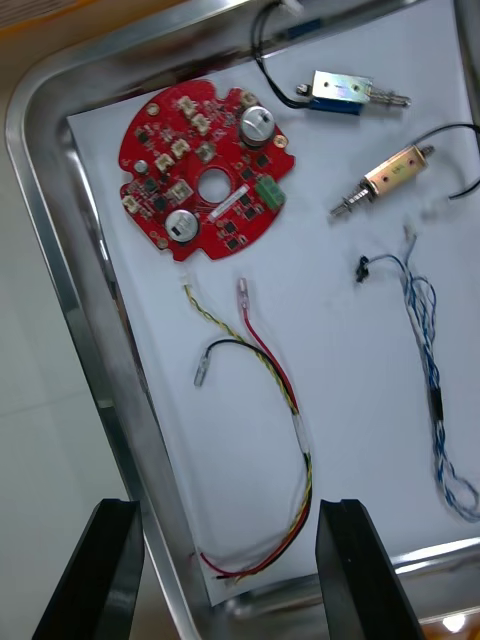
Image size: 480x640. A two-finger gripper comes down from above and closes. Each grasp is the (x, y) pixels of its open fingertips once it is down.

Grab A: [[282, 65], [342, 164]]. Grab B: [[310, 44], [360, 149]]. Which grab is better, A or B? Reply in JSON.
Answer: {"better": "B", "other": "slips"}

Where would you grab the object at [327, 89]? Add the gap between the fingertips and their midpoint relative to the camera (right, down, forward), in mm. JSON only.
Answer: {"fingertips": [[331, 132], [343, 61]], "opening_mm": 36, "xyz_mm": [56, -117, 206]}

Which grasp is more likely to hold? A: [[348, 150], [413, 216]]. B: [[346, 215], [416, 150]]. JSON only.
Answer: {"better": "A", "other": "slips"}

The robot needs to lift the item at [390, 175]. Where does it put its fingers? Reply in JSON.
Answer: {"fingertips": [[373, 144], [411, 202]]}

